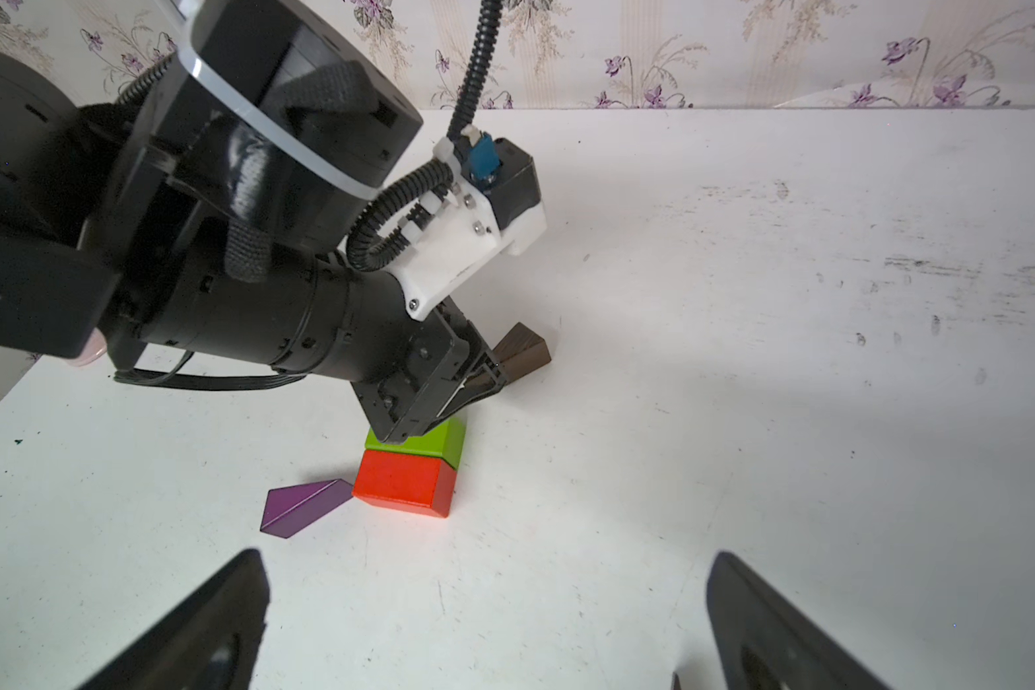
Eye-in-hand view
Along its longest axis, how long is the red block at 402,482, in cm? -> 6.4 centimetres.
